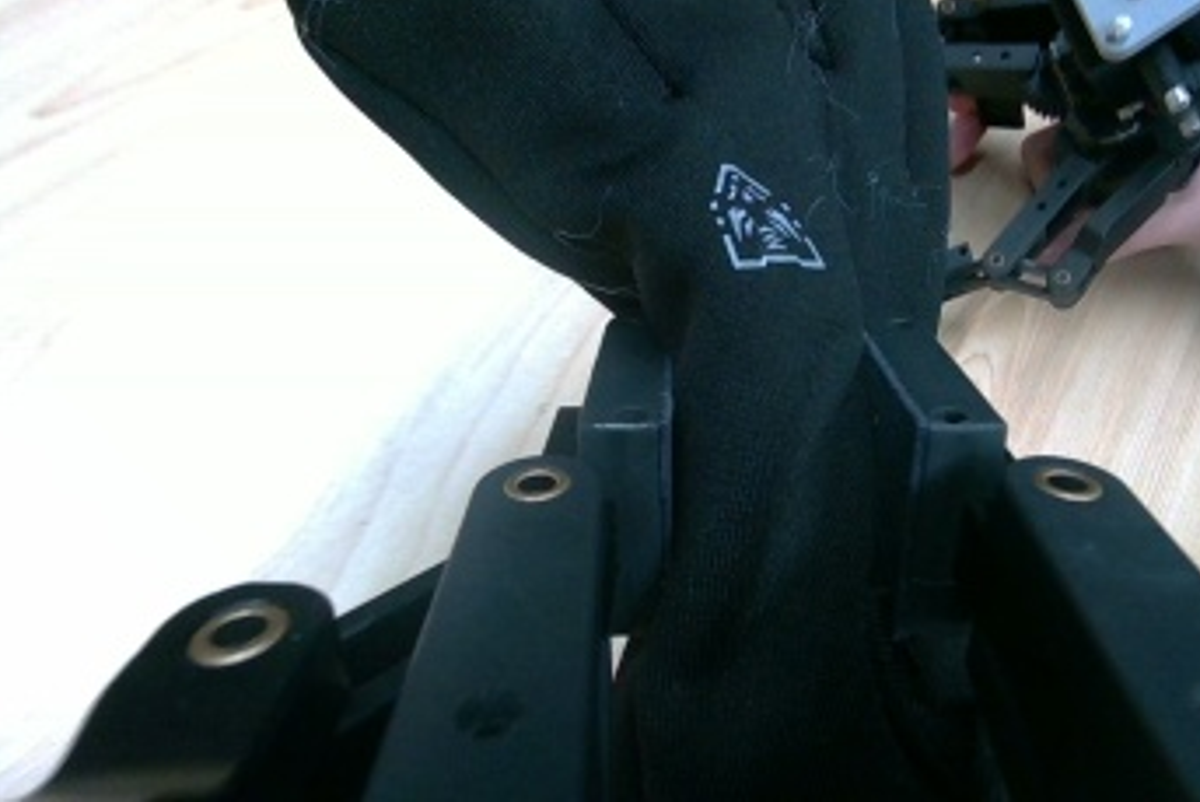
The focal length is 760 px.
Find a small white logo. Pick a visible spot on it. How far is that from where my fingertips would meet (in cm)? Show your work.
Where the fingertips would meet: pixel (778, 395), depth: about 11.2 cm
Small white logo: pixel (764, 236), depth: about 9.5 cm
Forward = object depth - fingertip depth = 9.5 - 11.2 = -1.7 cm
Right of the fingertips: about -0.3 cm
Down from the fingertips: about -2.0 cm
Total distance = sqrt(forward^2 + right^2 + down^2) = sqrt((-1.7)^2 + (-0.3)^2 + (-2.0)^2) = 2.6 cm
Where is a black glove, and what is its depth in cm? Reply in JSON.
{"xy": [676, 113], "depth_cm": 9.8}
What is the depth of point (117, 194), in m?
0.235
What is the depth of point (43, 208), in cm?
22.7
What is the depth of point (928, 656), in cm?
8.8
